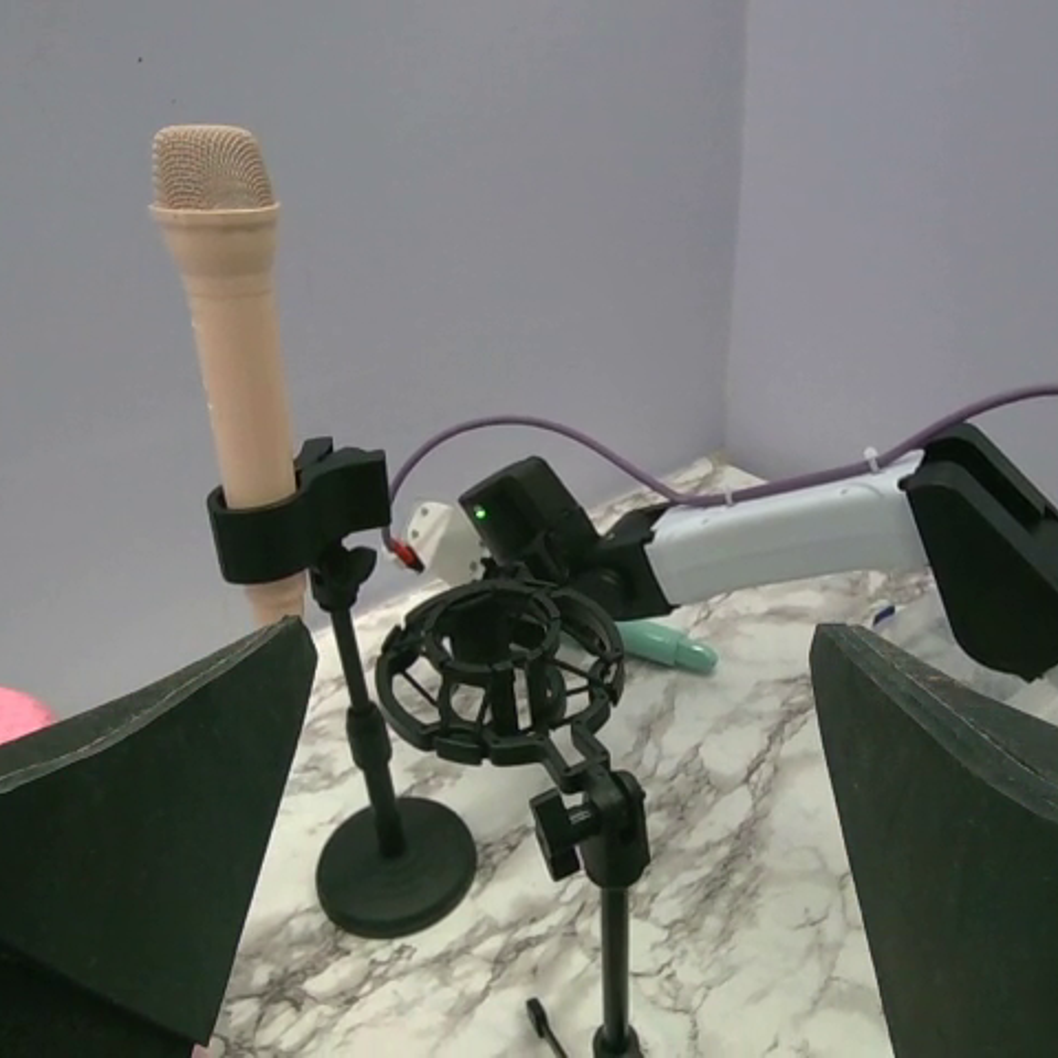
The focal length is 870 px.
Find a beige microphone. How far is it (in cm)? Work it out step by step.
Location: (217, 210)
Opposite edges: (194, 125), (288, 497)
Size in the image = √((288 - 194)² + (497 - 125)²) = 384 px
True size ≈ 16.3 cm
Distance = focal length × true size / size in the image = 870 × 16.3 / 384 = 36.9 cm
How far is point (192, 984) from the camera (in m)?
0.11
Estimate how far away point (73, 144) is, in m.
0.57
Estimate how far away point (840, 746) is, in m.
0.13
